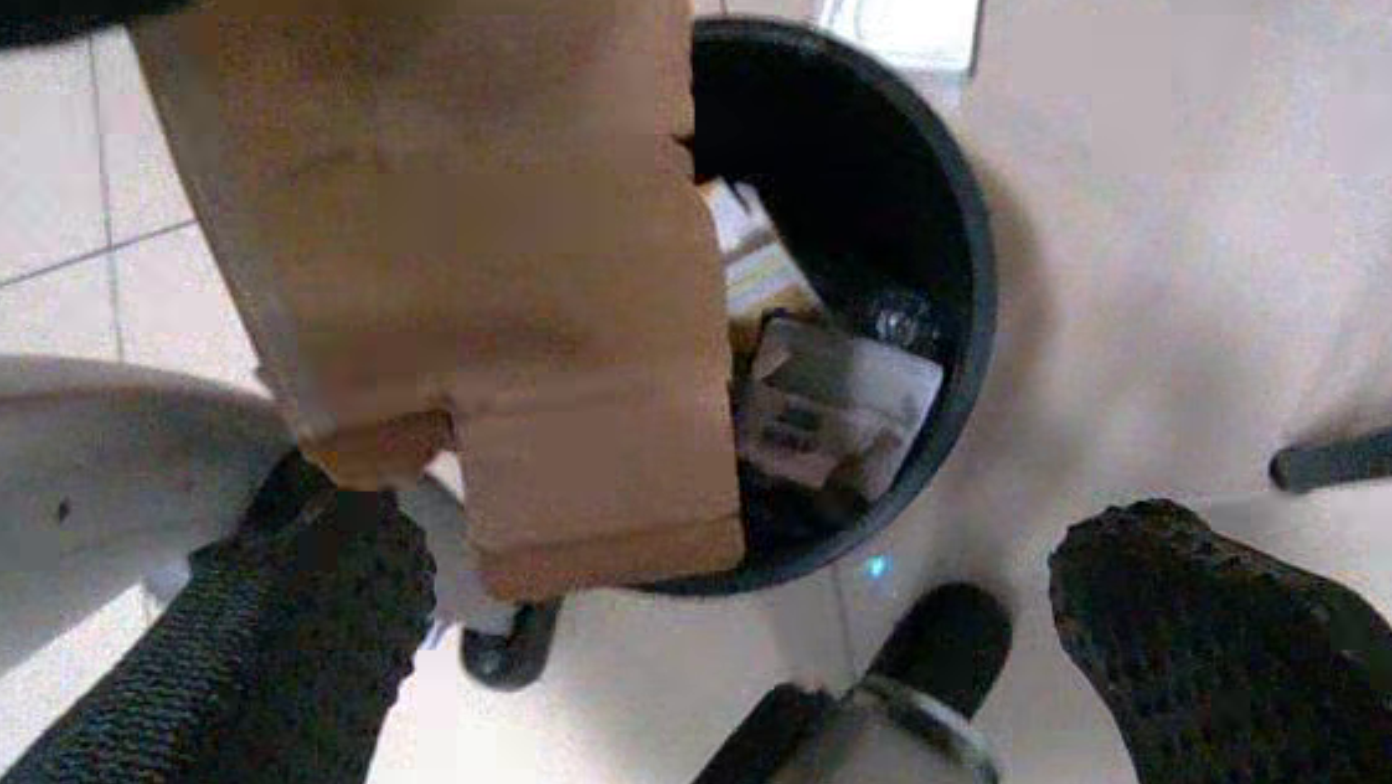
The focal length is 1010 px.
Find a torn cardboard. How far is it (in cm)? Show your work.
Position in the image: (423, 85)
Edges: (206, 233), (701, 204)
Apparent size = √((701 − 206)² + (233 − 204)²) = 496 px
Actual size ≈ 13.7 cm
Depth = focal length × actual size / apparent size = 1010 × 13.7 / 496 = 27.9 cm
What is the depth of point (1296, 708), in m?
0.07
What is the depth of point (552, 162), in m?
0.29
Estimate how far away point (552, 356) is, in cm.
31.9
